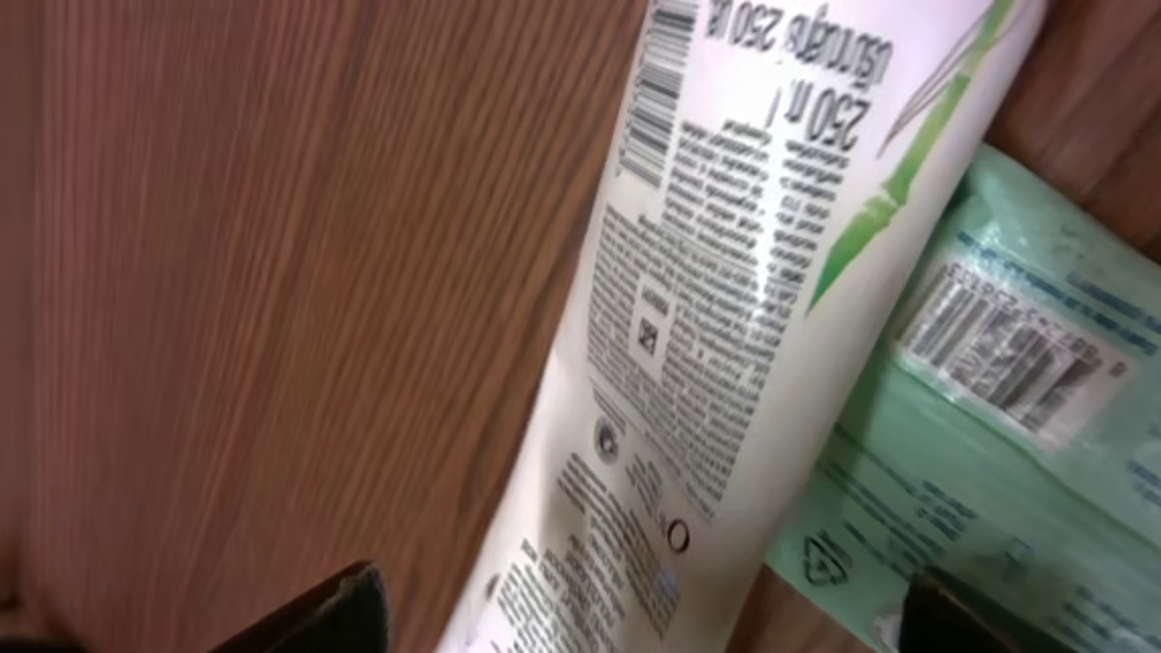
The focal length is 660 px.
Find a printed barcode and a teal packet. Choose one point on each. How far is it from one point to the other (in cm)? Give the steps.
Printed barcode: at (1014, 354), depth ≈ 10.1 cm
Teal packet: at (1058, 457), depth ≈ 10.1 cm
Offset in the image plane ≈ 1.7 cm
Depth offset = 10.1 − 10.1 = 0.0 cm
Straight-line distance = √(offset in the image plane² + depth offset²) = √(1.7² + 0.0²) = 1.7 cm
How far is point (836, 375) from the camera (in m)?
0.103
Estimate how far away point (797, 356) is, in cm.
10.0
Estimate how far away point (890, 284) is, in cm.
9.7
